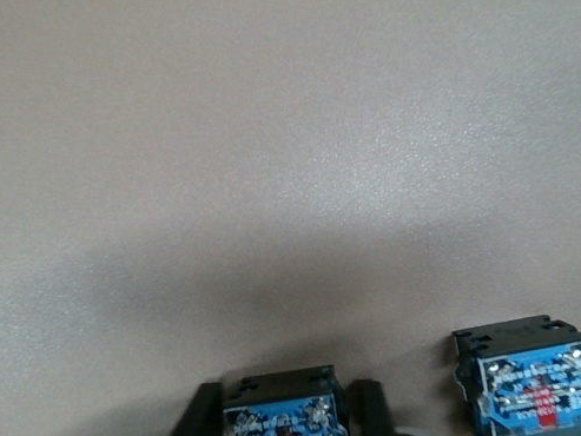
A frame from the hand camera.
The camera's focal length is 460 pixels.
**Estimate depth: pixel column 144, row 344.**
It's 16.0 centimeters away.

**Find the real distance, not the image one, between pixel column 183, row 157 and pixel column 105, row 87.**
About 3.7 centimeters apart.

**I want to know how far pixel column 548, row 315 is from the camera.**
It's roughly 14.5 centimeters from the lens.

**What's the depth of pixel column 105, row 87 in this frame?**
About 16.3 centimeters from the camera.

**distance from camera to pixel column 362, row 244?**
Approximately 15.2 centimeters.

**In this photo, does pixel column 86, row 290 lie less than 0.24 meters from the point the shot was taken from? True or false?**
true

